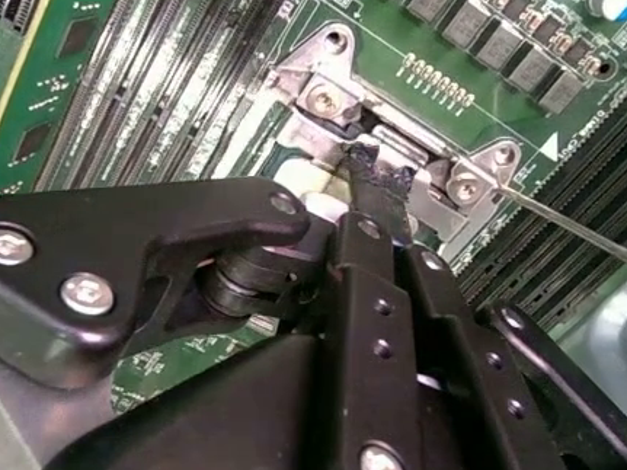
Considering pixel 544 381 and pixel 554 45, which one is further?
pixel 554 45

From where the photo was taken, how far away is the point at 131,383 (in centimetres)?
20.7

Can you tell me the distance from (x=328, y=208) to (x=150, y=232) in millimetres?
56

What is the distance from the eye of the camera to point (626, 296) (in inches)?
7.12

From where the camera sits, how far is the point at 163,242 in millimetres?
87

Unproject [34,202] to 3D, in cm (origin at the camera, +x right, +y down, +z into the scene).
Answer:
(-3.8, -0.4, 7.9)

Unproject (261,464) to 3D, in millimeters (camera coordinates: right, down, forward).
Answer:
(-6, 26, 65)

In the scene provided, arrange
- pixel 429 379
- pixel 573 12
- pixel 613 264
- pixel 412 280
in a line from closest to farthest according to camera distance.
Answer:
pixel 429 379 < pixel 412 280 < pixel 573 12 < pixel 613 264

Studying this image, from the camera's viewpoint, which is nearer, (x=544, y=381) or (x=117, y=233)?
(x=117, y=233)

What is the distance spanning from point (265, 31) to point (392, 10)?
0.031 metres

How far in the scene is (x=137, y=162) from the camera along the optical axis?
0.158m

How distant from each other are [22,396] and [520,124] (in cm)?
13.3

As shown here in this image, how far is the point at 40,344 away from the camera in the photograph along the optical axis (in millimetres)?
66

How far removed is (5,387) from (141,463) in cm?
2.1

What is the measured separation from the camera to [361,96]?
0.146 metres

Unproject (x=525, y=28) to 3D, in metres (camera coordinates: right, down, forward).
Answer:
(0.052, -0.050, 0.139)

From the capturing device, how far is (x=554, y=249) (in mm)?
170

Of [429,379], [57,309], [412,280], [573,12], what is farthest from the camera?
[573,12]

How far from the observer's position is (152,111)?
0.492ft

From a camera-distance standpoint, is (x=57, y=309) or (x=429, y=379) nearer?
(x=57, y=309)

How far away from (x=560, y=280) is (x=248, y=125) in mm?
106

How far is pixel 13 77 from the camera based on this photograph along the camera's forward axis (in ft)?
0.379

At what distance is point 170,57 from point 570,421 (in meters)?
0.119
